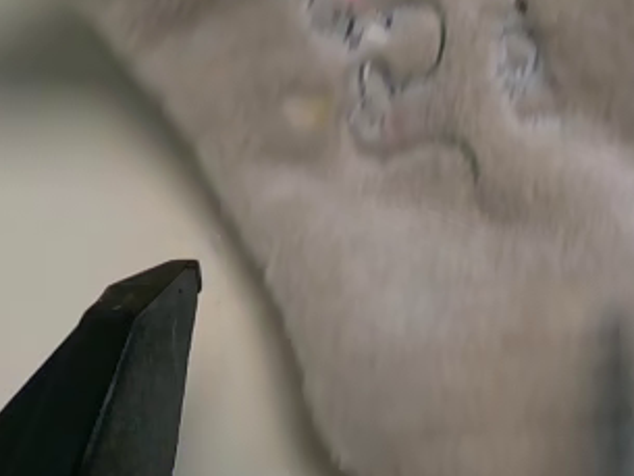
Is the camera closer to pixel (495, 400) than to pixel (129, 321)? no
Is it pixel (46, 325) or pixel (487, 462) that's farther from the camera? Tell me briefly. Of pixel (46, 325) and pixel (487, 462), the more remote from the camera is pixel (46, 325).
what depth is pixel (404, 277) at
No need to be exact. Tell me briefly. The range from the camera to pixel (404, 277) is 6 in.
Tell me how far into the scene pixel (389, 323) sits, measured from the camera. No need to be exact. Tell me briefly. Pixel (389, 323) sits 6 in from the camera.
